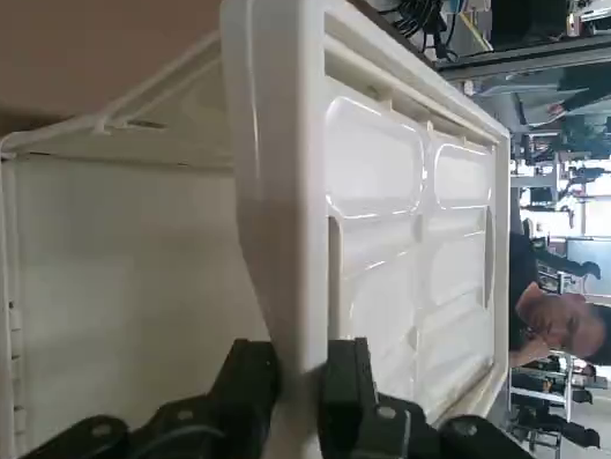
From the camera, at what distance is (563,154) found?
19.818ft

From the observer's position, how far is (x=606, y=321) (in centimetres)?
121.4

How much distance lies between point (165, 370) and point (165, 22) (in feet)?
0.961

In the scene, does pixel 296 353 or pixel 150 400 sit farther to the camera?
pixel 150 400

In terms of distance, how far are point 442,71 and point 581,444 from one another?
664.5 centimetres

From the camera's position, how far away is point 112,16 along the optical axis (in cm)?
34.1

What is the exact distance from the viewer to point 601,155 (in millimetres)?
5797

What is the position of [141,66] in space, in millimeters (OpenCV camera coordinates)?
(-132, -131, 363)

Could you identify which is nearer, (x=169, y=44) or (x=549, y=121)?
(x=169, y=44)

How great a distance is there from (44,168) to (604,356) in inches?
56.17

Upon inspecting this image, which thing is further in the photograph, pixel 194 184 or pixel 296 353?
pixel 194 184

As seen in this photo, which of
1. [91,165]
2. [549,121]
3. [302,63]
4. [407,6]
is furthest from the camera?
[549,121]

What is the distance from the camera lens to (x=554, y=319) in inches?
49.49

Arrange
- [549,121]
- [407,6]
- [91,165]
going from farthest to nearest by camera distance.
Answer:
[549,121]
[407,6]
[91,165]

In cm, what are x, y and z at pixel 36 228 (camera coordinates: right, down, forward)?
(-17.2, -0.1, 29.3)

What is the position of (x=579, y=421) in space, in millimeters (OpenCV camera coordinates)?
(3736, 2621, 5912)

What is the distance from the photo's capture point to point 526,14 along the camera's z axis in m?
4.379

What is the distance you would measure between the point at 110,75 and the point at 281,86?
27.9cm

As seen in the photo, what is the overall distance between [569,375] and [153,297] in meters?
7.351

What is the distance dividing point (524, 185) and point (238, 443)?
6869mm

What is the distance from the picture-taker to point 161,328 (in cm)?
37.3

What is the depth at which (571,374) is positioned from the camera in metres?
6.226

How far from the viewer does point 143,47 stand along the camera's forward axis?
1.191 feet
